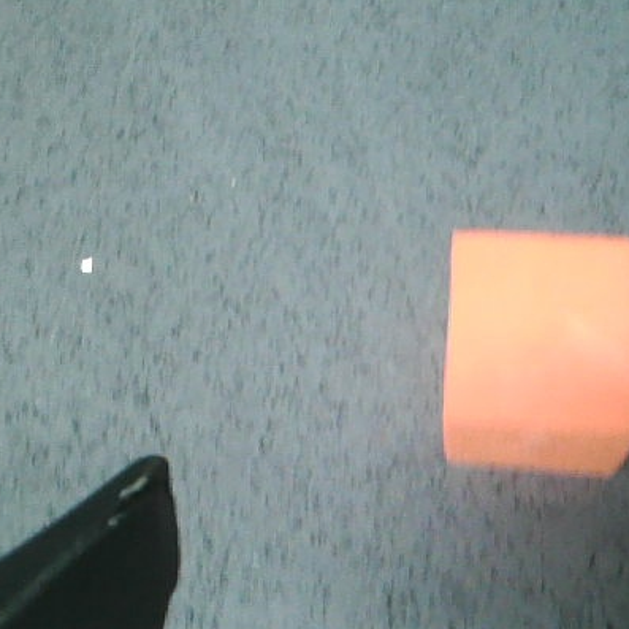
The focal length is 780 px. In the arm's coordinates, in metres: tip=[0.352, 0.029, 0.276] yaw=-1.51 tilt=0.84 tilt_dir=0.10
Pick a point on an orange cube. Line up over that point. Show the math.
Orange cube: at (542, 352)
Where the gripper would land: (471, 616)
Error right in the image ≈ 0.026 m
Error up in the image ≈ 0.068 m
Image right, in the arm's axes = (cos(yaw), sin(yaw)) = (cos(-1.51), sin(-1.51)) = (0.061, -0.998)
Image up, in the arm's axes = (-sin(yaw), cos(yaw)) = (0.998, 0.061)
Move = error right × image right + error up × image up = 0.026 × (0.061, -0.998) + 0.068 × (0.998, 0.061) = (0.069, -0.022) m
Target = tip + move = (0.352, 0.029) + (0.069, -0.022) = (0.421, 0.007) m
Distance to move = √(0.069² + (-0.022)²) = 0.072 m
Lined up before moving (within 0.02 m)? 0.072 ≥ 0.02, so no
